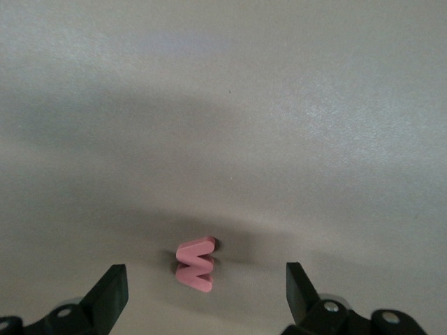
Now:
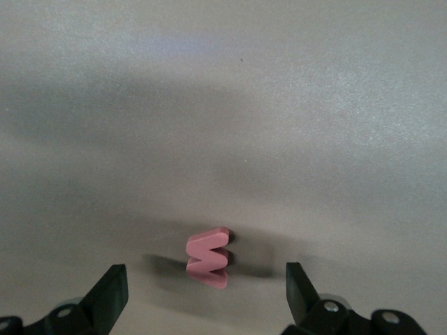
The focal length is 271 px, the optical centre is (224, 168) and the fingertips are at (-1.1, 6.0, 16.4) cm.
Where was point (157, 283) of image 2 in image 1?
[155, 280]
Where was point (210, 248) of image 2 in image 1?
[198, 255]
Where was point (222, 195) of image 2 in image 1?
[210, 207]
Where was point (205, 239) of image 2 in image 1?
[193, 247]
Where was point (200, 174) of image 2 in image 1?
[190, 188]
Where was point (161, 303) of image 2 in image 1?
[158, 298]
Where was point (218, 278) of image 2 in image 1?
[204, 282]
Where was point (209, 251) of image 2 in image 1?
[196, 257]
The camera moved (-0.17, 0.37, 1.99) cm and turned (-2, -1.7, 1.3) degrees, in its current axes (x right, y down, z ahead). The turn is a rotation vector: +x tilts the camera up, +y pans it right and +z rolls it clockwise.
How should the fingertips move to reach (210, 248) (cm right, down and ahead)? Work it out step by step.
Same point in image 1: (198, 255)
Lens distortion: small
With the camera's turn undone = (198, 255) rotated by (2, 1.7, -1.3) degrees = (208, 245)
Shift in y = 245 − 248 = -3 px, too small to triangulate
Estimated depth ≈ 15.1 cm
Right of the camera = (x − centre x) × depth / focal length = (210 − 224) × 15.1 / 271 = -0.8 cm
Down from the camera = (y − centre y) × depth / focal length = (248 − 168) × 15.1 / 271 = 4.5 cm
From the fingertips = (right, down, depth) − fingertips = (-0.8, 4.5, 15.1) − (-1.1, 6.0, 16.4) = (0.3, -1.5, -1.3) cm
Between the fingers? maybe
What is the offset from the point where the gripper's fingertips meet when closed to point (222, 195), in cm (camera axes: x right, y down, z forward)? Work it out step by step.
Same point in image 1: (210, 207)
Lens distortion: small
With the camera's turn undone = (210, 207) rotated by (2, 1.7, -1.3) degrees = (219, 198)
Shift in x = 219 − 222 = -3 px, too small to triangulate
Estimated depth ≈ 15.3 cm
Right of the camera = (x − centre x) × depth / focal length = (222 − 224) × 15.3 / 271 = -0.1 cm
Down from the camera = (y − centre y) × depth / focal length = (195 − 168) × 15.3 / 271 = 1.5 cm
From the fingertips = (right, down, depth) − fingertips = (-0.1, 1.5, 15.3) − (-1.1, 6.0, 16.4) = (1.0, -4.5, -1.1) cm
Between the fingers? no
